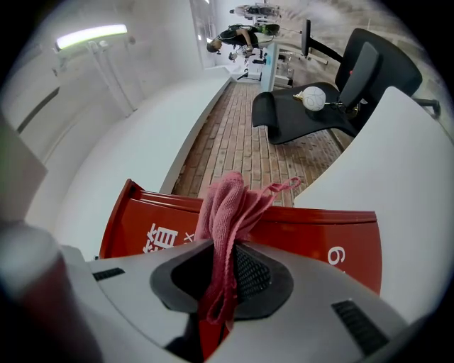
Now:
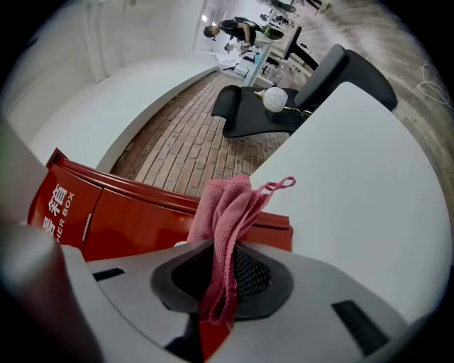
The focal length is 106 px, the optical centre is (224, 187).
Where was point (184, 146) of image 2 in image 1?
[236, 160]
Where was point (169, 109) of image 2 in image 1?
[208, 128]
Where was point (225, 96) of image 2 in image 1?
[259, 105]
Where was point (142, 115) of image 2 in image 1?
[188, 138]
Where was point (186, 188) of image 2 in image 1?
hidden
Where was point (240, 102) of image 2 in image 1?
[276, 107]
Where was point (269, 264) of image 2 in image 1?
on the gripper
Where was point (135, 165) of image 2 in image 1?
[194, 186]
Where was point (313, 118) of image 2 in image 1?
[372, 120]
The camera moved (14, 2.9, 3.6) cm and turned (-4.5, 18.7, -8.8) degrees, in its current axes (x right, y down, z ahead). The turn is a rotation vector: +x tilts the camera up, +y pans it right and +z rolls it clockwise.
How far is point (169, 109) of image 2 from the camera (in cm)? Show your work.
Same point in image 1: (208, 128)
Lens distortion: too large to triangulate
Depth ≈ 75.7 cm
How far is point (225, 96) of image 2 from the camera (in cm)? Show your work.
Same point in image 1: (259, 105)
Lens distortion: too large to triangulate
Depth ≈ 64.3 cm
